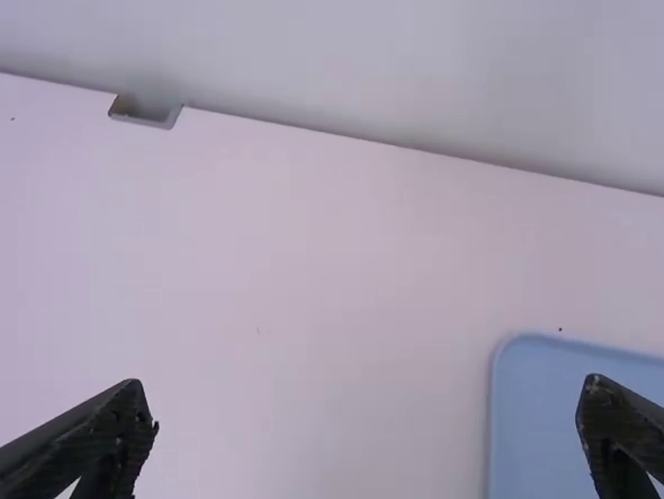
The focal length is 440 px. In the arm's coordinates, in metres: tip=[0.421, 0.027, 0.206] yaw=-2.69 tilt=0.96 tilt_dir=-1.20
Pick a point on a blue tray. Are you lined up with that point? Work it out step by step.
Blue tray: pixel (538, 466)
Where the gripper would land if it went straight down: (329, 458)
Gap right in the picture ≈ 0.152 m
Gap up in the picture ≈ -0.005 m
Picture right, in the arm's axes = (cos(yaw), sin(yaw)) = (cos(-2.69), sin(-2.69)) = (-0.900, -0.436)
Picture up, in the arm's axes = (-sin(yaw), cos(yaw)) = (0.436, -0.900)
Move = gap right · picture right + gap up · picture up = 0.152 · (-0.900, -0.436) + (-0.005) · (0.436, -0.900) = (-0.139, -0.062) m
Goal = tip + move = (0.421, 0.027) + (-0.139, -0.062) = (0.282, -0.035) m
Distance to move = √((-0.139)² + (-0.062)²) = 0.152 m
Lined up (within 0.02 m)? 0.152 ≥ 0.02, so no
